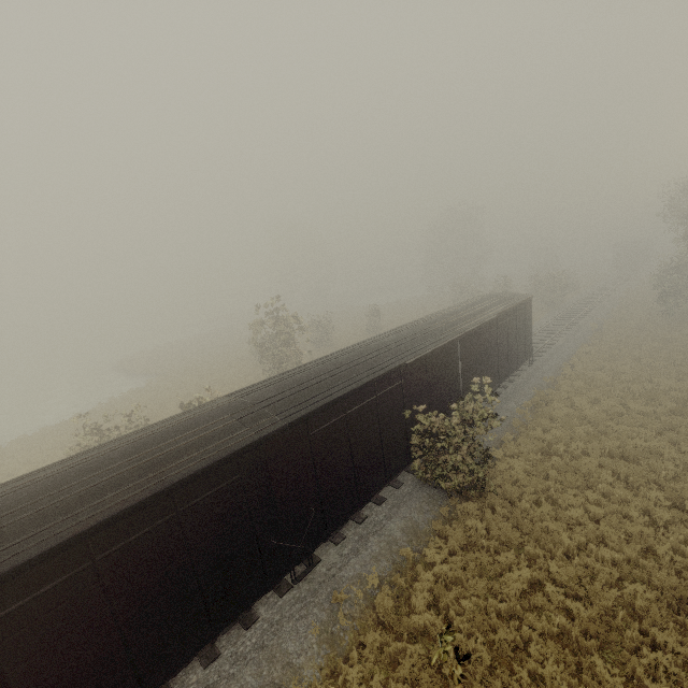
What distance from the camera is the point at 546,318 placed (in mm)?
34250

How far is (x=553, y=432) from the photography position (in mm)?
14992

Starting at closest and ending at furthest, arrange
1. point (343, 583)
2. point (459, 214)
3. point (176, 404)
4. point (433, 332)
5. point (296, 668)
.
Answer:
1. point (296, 668)
2. point (343, 583)
3. point (433, 332)
4. point (176, 404)
5. point (459, 214)

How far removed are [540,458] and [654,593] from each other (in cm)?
602

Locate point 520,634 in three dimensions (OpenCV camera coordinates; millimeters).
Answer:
(4046, 6654, 7871)

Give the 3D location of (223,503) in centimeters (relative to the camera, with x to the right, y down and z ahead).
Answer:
(-249, 328, 707)

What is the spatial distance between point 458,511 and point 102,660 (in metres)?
9.73

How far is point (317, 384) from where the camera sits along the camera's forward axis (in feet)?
32.4

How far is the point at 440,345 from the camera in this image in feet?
41.4

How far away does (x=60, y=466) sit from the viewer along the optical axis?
23.8ft

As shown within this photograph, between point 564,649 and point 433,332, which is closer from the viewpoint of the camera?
point 564,649

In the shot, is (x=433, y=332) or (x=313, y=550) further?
(x=433, y=332)

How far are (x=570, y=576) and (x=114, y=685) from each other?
33.8 feet

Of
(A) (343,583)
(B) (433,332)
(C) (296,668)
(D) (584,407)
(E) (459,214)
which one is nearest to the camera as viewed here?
(C) (296,668)

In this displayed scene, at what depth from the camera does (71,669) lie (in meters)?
5.42

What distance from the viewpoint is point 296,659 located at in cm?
773

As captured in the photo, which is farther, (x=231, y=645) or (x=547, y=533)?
(x=547, y=533)

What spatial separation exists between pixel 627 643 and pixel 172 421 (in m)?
11.4

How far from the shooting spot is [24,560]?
4902 millimetres
